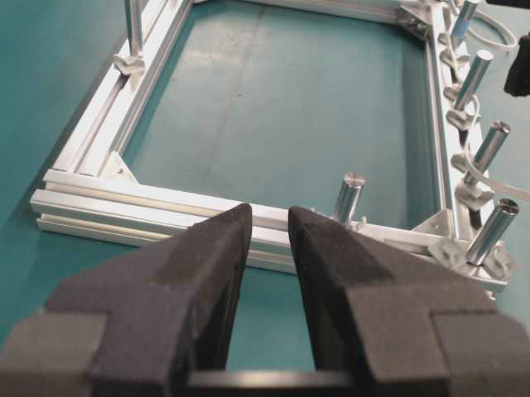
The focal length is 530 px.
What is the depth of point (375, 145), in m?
0.442
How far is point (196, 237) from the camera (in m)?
0.106
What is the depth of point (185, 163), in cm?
40.9
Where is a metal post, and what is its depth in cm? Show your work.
Pixel: (505, 211)
Edges: (483, 226), (500, 238)
Size in pixels = √((500 − 483)² + (238 − 226)²) = 21 px
True size ≈ 1.2 cm
Distance = focal length × true size / size in pixels = 530 × 1.2 / 21 = 30.3 cm
